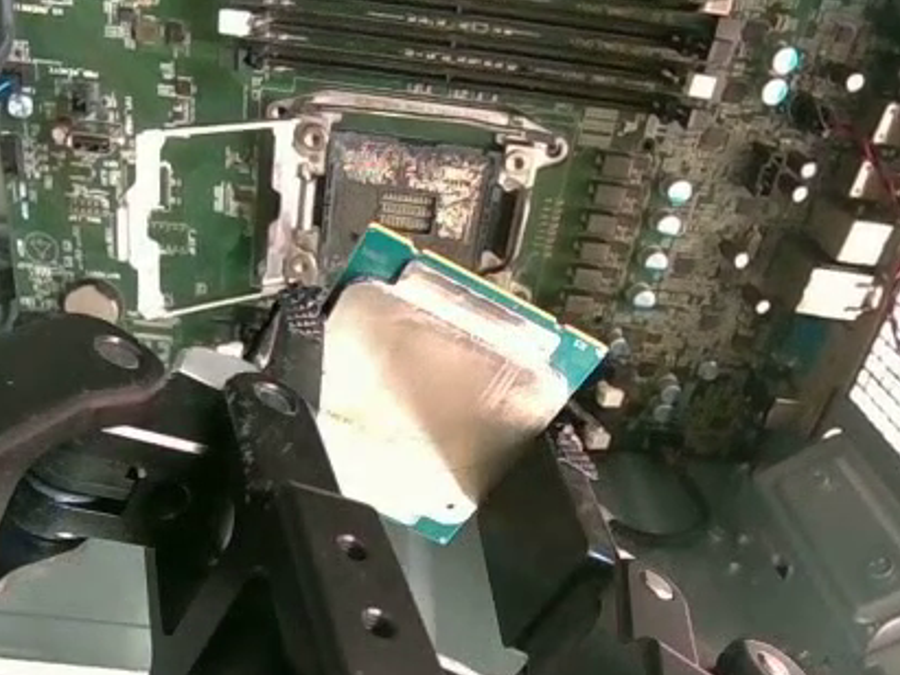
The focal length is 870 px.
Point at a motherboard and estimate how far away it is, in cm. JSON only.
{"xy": [596, 121], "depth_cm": 29.1}
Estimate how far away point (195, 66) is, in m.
0.283
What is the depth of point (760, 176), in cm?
29.3
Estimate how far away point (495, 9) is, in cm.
27.0
